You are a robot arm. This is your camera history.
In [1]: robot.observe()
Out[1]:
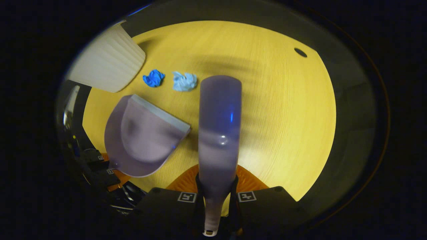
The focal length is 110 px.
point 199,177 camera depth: 99mm
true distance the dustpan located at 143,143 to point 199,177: 169mm
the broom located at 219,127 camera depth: 82mm
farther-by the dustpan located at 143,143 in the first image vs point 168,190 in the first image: 130mm
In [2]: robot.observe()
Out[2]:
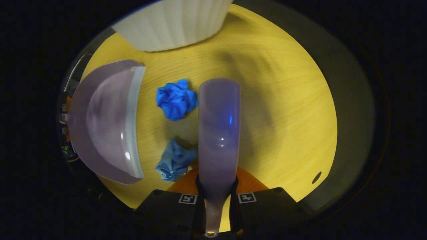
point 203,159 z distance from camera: 87mm
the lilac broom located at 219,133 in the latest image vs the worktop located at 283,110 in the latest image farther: The worktop
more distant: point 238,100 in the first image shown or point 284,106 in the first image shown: Point 284,106 in the first image shown
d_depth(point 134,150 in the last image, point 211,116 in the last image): 47mm
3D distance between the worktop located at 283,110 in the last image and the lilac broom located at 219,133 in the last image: 127mm
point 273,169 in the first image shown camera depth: 173mm
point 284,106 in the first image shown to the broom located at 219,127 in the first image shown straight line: 175mm
